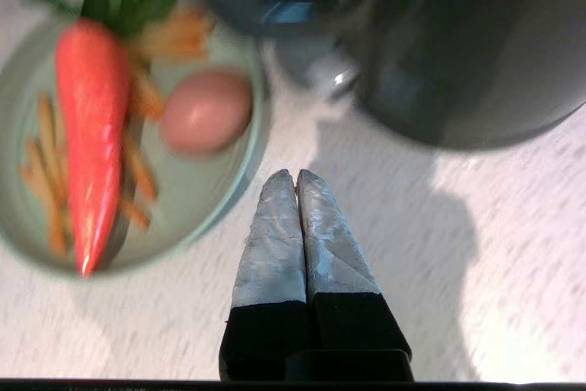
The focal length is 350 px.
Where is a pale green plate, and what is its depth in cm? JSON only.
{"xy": [7, 216], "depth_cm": 24.3}
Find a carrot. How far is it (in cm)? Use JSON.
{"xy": [91, 141], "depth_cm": 21.0}
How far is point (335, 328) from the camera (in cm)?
7.5
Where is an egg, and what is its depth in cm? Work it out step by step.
Pixel: (206, 112)
Opposite edges: (193, 156), (220, 69)
Span in the image = √((220 - 193)² + (156 - 69)²) = 91 px
Real span ≈ 5.4 cm
Depth = focal length · real span / span in the image = 350 · 5.4 / 91 = 20.8 cm
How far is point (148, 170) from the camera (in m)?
0.24
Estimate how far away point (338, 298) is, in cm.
8.2
